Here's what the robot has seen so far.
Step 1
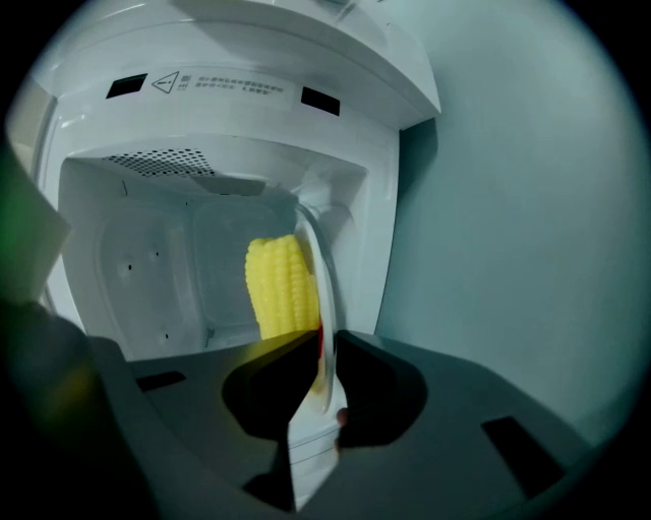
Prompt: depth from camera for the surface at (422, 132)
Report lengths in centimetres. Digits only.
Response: 8.1

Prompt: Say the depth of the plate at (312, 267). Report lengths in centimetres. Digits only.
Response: 10.3

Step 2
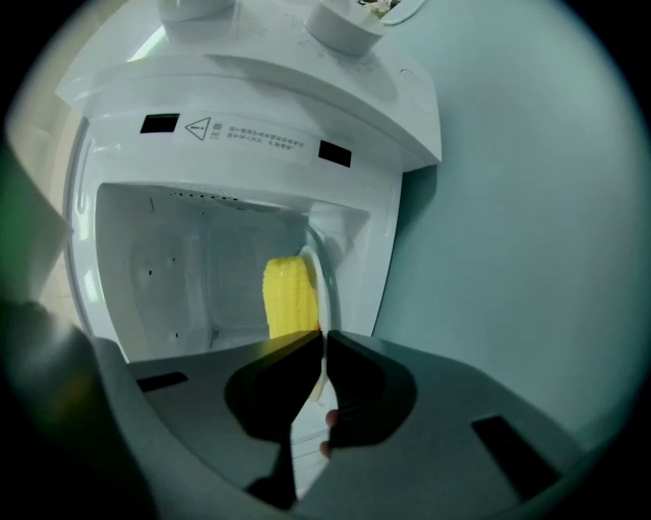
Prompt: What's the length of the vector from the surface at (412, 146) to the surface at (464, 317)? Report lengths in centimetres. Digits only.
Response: 11.2

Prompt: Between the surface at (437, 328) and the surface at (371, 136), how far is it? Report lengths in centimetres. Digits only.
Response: 13.2

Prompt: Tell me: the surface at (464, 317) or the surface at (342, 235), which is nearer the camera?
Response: surface at (464, 317)

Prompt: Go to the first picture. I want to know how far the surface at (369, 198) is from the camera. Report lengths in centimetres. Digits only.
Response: 8.6

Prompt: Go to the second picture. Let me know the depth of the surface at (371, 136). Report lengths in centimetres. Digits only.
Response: 7.3

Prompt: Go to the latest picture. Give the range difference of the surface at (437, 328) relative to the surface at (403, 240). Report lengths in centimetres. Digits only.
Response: -3.1

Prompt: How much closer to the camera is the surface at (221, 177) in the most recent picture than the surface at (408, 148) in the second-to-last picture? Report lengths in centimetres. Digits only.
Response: 3.1

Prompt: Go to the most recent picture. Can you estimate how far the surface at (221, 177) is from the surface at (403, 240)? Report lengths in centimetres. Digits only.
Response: 13.2

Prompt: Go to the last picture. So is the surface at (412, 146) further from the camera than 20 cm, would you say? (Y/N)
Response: N.

